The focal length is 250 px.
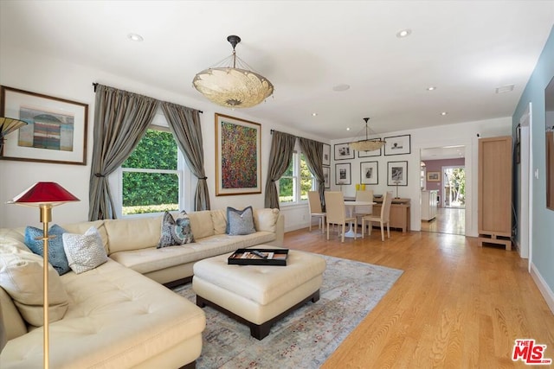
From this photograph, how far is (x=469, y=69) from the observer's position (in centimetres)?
312

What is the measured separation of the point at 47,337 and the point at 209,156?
3622 millimetres

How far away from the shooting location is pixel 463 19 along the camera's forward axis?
2.18 m

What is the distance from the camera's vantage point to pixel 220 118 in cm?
462

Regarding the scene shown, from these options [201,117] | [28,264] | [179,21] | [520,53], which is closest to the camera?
[28,264]

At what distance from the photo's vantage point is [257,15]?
214 centimetres

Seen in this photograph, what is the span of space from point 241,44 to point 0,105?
251 centimetres

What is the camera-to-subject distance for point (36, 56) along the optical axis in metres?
2.79

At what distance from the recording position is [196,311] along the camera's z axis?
153cm

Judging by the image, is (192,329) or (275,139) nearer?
(192,329)

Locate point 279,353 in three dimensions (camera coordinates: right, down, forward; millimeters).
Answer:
(15, 1189, 1775)

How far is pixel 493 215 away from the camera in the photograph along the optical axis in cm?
468

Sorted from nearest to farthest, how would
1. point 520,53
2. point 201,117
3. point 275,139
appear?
point 520,53, point 201,117, point 275,139

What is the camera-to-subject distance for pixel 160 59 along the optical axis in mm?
2912

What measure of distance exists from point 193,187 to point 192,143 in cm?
74

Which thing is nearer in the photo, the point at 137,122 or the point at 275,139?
the point at 137,122

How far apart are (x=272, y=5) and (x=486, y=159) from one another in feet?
16.3

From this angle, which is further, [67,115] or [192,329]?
[67,115]

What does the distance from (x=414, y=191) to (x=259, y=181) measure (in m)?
4.02

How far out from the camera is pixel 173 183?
4051 millimetres

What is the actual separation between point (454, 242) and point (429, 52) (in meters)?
3.99

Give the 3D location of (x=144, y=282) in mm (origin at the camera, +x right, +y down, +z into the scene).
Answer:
(-1005, 740, 1906)

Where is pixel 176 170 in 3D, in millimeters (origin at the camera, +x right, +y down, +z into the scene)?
(-1624, -223, 4059)
